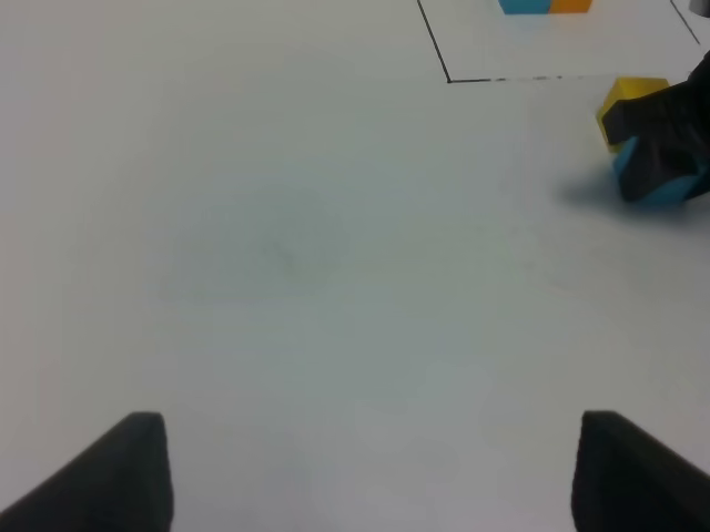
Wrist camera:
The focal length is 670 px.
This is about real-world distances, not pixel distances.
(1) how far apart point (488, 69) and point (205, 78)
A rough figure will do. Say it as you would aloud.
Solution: two hundred twenty-two millimetres
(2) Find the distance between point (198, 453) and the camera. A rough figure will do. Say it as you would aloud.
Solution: three hundred thirty-three millimetres
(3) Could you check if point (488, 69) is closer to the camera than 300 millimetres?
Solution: nope
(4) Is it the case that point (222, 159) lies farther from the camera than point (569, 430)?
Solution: yep
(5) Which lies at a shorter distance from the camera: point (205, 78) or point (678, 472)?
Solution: point (678, 472)
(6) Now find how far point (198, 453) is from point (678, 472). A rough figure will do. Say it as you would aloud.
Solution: two hundred seventy-five millimetres
